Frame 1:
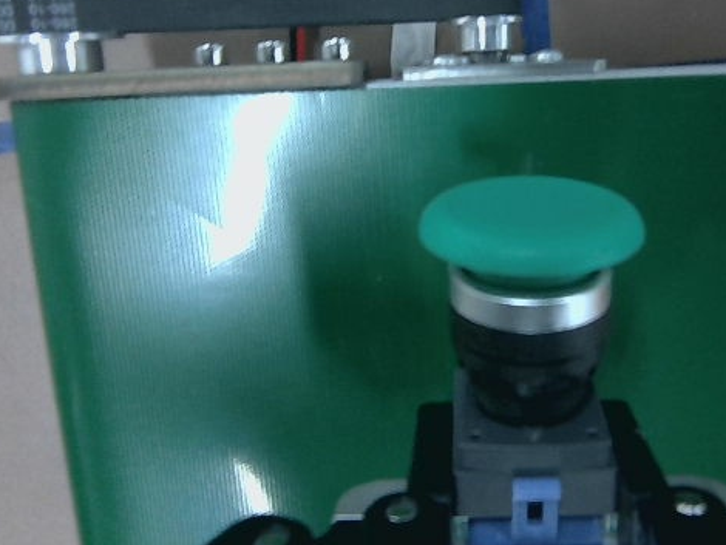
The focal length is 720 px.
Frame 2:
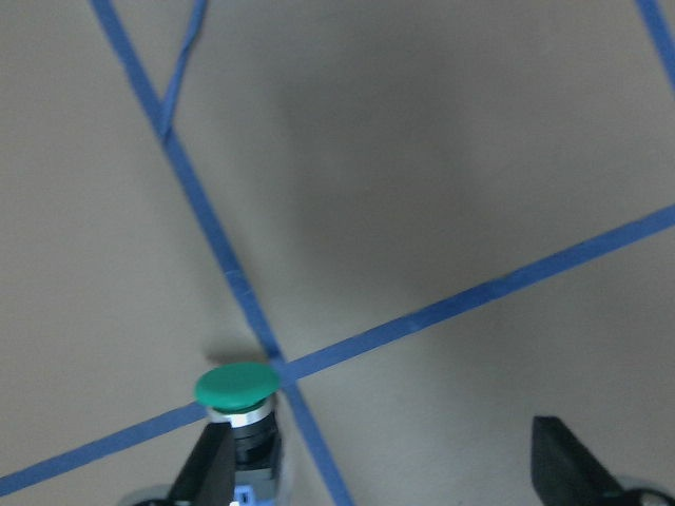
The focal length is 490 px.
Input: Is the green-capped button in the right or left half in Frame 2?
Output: left
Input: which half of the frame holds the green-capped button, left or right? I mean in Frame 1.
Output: right
